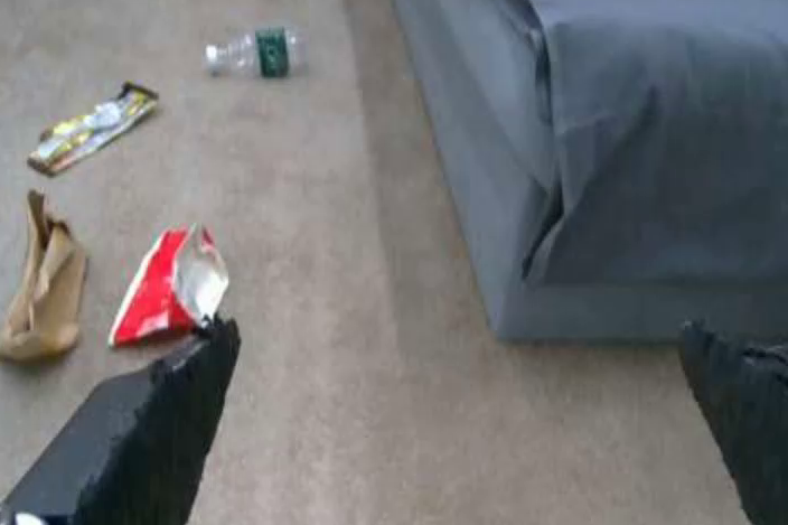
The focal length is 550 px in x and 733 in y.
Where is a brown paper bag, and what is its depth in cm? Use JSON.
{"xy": [37, 329], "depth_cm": 52.4}
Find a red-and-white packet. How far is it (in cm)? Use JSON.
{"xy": [179, 284], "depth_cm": 59.8}
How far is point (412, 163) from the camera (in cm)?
89.4
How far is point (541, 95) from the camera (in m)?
0.476
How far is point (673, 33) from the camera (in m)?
0.468
